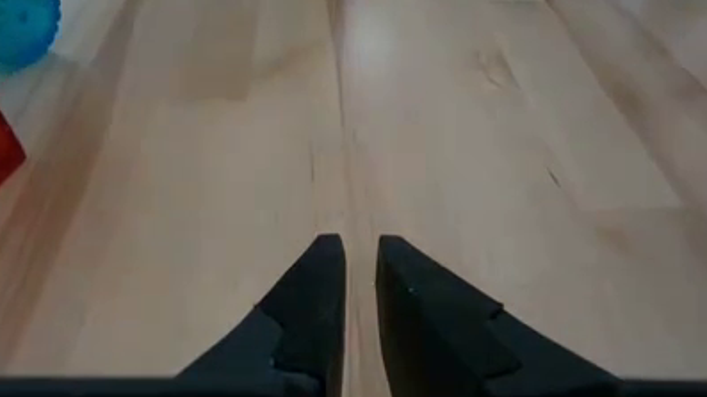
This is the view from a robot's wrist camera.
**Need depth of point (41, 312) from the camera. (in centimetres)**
The depth is 19.3cm.

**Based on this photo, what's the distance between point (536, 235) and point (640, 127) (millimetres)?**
Straight line: 93mm.

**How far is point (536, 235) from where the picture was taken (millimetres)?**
Looks like 222mm.

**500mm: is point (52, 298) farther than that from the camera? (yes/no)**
no

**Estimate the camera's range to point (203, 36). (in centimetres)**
Close to 33.5cm.

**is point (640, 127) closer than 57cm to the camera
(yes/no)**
yes

